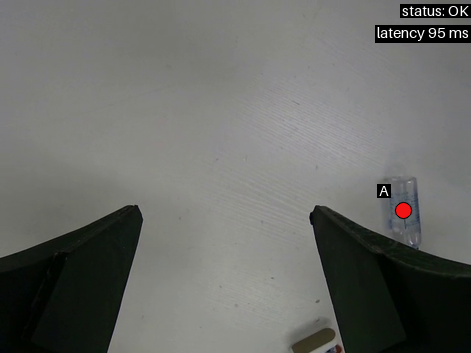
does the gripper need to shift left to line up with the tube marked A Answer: no
